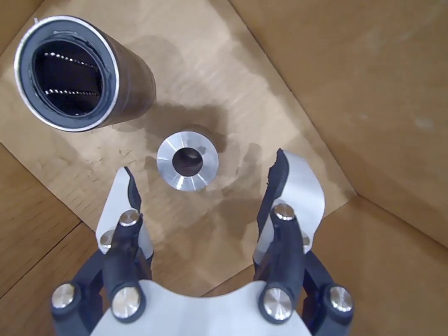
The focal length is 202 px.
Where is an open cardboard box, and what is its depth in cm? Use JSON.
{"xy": [218, 55], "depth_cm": 14.8}
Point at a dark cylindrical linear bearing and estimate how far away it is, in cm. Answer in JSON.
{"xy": [75, 76], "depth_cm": 11.2}
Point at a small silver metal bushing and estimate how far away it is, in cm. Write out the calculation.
Pixel: (187, 159)
Edge pixels: (157, 160), (218, 160)
Span in the image = 218 - 157 = 61 px
True span ≈ 3.7 cm
Distance = focal length · true span / span in the image = 202 · 3.7 / 61 = 12.3 cm
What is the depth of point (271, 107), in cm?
15.8
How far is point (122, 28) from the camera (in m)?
0.143
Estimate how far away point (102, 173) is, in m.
0.172
